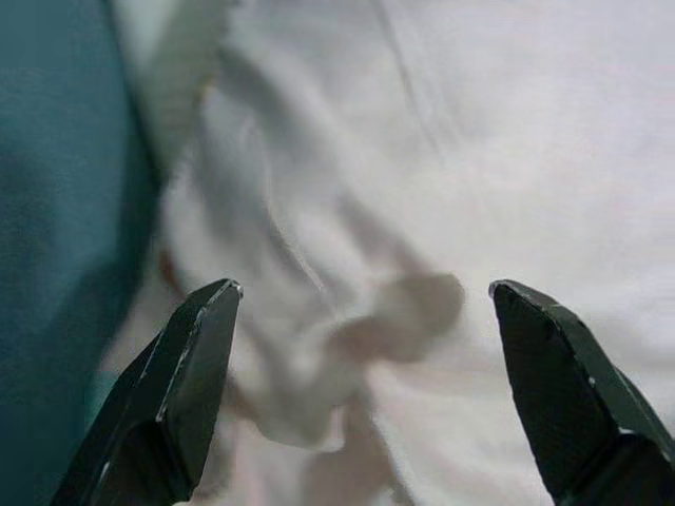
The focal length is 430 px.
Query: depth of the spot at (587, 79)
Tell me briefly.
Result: Roughly 0.136 meters from the viewpoint.
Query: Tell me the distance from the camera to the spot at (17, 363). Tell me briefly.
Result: 0.128 meters or so.
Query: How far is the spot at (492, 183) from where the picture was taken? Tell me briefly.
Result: Depth: 0.130 meters.
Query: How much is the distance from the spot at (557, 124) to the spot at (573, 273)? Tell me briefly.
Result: About 0.047 meters, straight-line.
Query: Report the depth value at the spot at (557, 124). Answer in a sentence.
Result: Its depth is about 0.134 meters.
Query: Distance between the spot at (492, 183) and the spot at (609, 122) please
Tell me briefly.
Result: Around 0.046 meters, point to point.
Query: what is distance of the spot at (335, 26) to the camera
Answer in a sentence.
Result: Its depth is about 0.135 meters.
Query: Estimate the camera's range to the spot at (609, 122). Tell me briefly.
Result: Depth: 0.137 meters.
